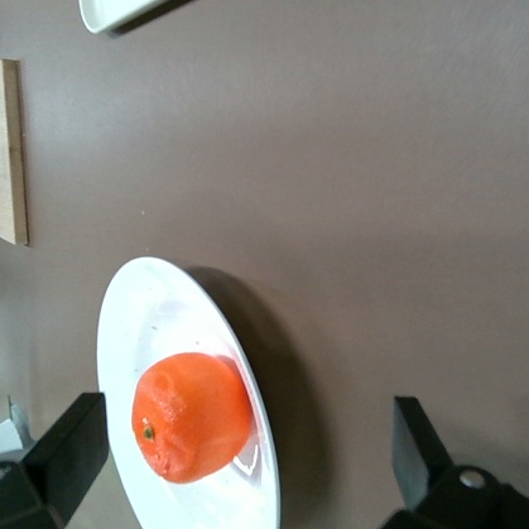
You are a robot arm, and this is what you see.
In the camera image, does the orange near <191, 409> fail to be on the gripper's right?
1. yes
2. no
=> 1.
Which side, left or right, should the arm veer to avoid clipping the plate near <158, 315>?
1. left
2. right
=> 2.
